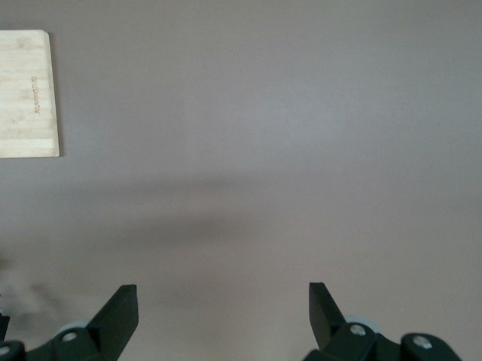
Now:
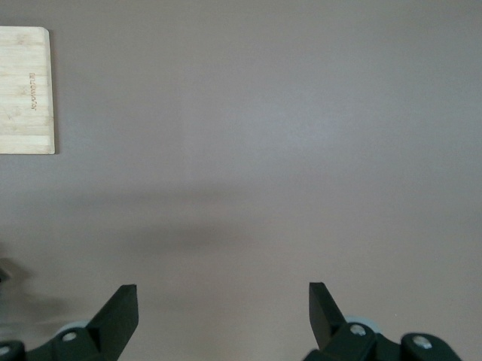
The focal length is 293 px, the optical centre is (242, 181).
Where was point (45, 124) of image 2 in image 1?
[49, 127]
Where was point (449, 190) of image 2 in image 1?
[457, 184]
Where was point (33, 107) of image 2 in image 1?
[36, 110]
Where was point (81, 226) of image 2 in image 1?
[88, 227]
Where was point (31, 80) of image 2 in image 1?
[33, 83]
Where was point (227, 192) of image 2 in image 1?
[230, 190]
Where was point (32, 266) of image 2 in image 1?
[43, 267]
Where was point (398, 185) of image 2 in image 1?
[404, 180]
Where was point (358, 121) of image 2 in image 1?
[362, 116]
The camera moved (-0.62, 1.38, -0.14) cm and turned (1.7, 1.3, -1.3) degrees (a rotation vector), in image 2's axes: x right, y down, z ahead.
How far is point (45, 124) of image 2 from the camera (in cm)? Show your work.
Same point in image 1: (49, 127)
Lens distortion: small
Without the rotation = (49, 127) rotated by (-1.7, -1.3, 1.3) degrees = (42, 131)
Disparity in y = 131 - 124 = 7 px, too small to triangulate
Depth ≈ 56.5 cm
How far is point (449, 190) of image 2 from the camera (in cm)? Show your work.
Same point in image 1: (457, 184)
Lens distortion: small
Without the rotation = (457, 184) rotated by (-1.7, -1.3, 1.3) degrees = (447, 197)
Disparity in y = 197 - 190 = 7 px, too small to triangulate
Depth ≈ 58.8 cm
